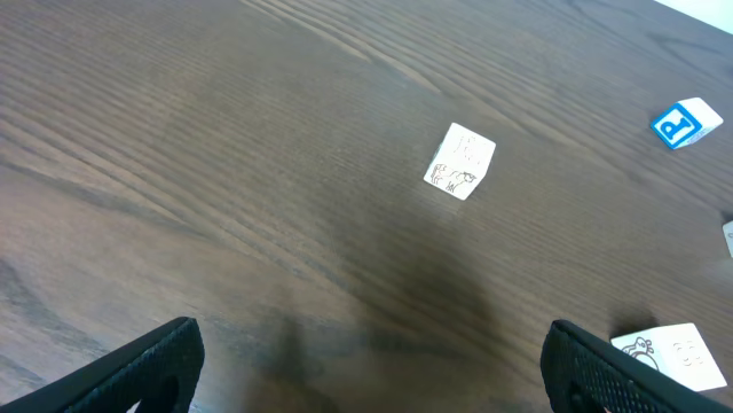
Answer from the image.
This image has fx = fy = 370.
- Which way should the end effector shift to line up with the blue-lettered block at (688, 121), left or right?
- Right.
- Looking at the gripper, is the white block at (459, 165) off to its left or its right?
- Right.
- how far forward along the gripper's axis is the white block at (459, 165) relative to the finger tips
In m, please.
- 0.135m.
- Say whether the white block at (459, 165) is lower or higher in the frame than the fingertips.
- Higher.
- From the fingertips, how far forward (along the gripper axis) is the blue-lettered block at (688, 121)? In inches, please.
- 9.1in.
